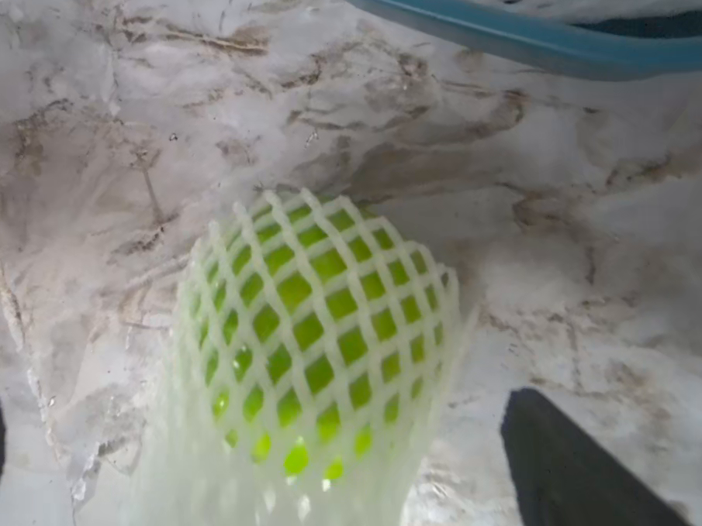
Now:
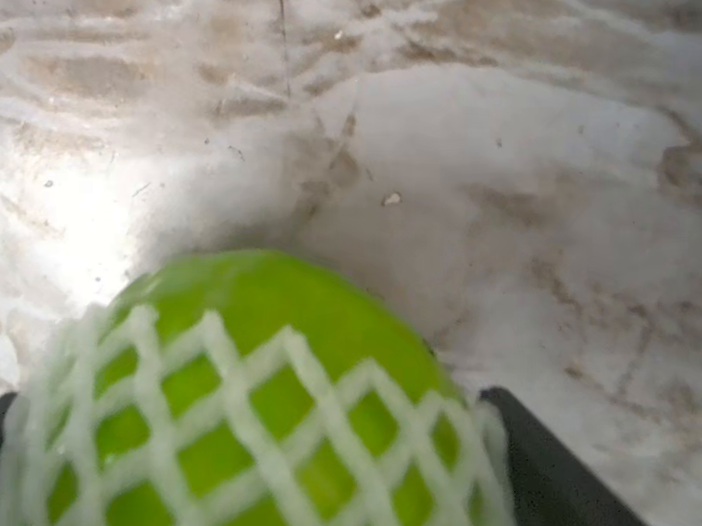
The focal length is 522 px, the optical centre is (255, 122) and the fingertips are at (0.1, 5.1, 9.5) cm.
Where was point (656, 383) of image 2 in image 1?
[600, 369]
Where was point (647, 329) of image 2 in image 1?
[569, 330]
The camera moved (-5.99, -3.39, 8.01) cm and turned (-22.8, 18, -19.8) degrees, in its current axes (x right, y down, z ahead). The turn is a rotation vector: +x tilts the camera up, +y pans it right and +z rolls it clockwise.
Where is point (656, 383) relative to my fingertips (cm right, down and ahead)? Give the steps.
Same point in image 1: (600, 369)
Lens distortion: small
Without the rotation = (600, 369) rotated by (22.8, -18, 19.8) degrees = (330, 187)
Disparity in x = 330 - 656 = -326 px
Pixels from centre = 330 - 255 = 75 px
Depth = (focal length * move right - pixels from centre * move ahead) / disparity = (522 * (-5.99) - 75 * 8.01) / (-326) = (-3126.78 - 600.75) / (-326) = -3727.53 / (-326) = 11.4 cm
Right of the camera ≈ 8.8 cm
Down from the camera ≈ 5.3 cm
Offset = (right, down, depth) - fingertips = (8.8, 5.3, 11.4) - (0.1, 5.1, 9.5) = (8.7, 0.2, 1.9) cm
Between the fingers? no
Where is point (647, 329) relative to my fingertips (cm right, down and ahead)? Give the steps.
Same point in image 1: (569, 330)
Lens distortion: small
Without the rotation = (569, 330) rotated by (22.8, -18, 19.8) degrees = (322, 155)
Disparity in x = 322 - 647 = -325 px
Pixels from centre = 322 - 255 = 67 px
Depth = (focal length * move right - pixels from centre * move ahead) / disparity = (522 * (-5.99) - 67 * 8.01) / (-325) = (-3126.78 - 536.67) / (-325) = -3663.45 / (-325) = 11.3 cm
Right of the camera ≈ 8.5 cm
Down from the camera ≈ 4.2 cm
Offset = (right, down, depth) - fingertips = (8.5, 4.2, 11.3) - (0.1, 5.1, 9.5) = (8.4, -0.9, 1.8) cm
Between the fingers? no
